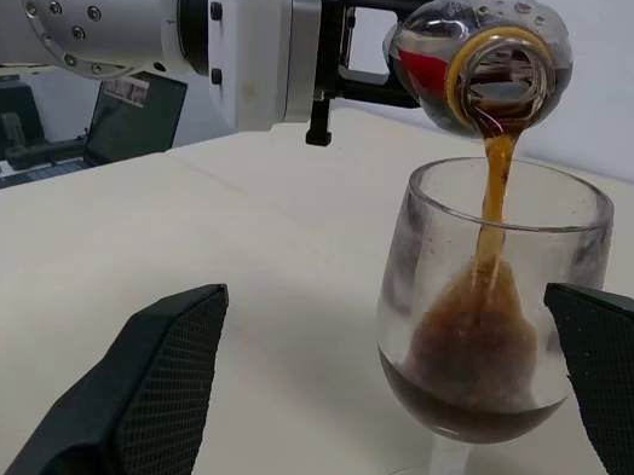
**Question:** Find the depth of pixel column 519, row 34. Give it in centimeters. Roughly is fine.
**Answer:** 14 centimeters

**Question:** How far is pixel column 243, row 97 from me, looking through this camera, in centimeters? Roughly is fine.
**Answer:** 16 centimeters

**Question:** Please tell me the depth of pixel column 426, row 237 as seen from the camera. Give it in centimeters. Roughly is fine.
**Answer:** 15 centimeters

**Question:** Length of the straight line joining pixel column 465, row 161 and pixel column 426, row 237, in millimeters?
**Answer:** 35 millimeters

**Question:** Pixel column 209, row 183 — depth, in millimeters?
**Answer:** 612 millimeters

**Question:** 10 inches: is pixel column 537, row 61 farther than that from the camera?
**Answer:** no

